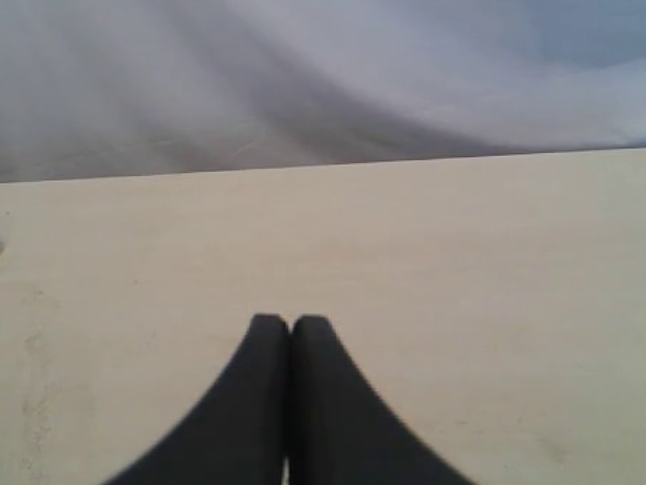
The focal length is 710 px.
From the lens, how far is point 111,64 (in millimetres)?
1142

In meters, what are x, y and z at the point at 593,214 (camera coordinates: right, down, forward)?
(0.212, -0.023, 0.580)

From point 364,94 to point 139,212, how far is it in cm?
62.0

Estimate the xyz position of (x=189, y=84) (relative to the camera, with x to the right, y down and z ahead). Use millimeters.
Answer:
(-221, -262, 1155)

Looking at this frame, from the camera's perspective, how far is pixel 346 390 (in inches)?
3.64

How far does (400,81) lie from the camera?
1151mm

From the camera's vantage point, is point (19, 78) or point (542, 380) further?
point (19, 78)

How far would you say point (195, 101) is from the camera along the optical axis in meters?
1.172

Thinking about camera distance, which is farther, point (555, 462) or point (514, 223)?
point (514, 223)

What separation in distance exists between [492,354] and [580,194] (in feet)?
0.742

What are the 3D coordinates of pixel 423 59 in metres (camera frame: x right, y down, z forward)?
(0.160, -0.291, 1.132)

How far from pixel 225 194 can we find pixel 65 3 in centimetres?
63.8

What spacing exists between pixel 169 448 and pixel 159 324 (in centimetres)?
42.3

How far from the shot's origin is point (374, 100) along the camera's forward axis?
1.168 m

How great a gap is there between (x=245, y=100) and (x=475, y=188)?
629mm

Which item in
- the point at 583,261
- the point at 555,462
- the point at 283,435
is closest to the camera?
the point at 283,435

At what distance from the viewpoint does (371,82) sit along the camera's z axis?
1152 mm

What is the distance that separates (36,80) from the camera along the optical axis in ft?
3.820

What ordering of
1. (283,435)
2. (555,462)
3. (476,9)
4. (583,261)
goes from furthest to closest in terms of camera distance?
1. (476,9)
2. (583,261)
3. (555,462)
4. (283,435)

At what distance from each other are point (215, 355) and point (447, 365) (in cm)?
14.3

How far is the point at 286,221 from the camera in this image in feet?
1.968

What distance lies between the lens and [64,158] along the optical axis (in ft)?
4.057
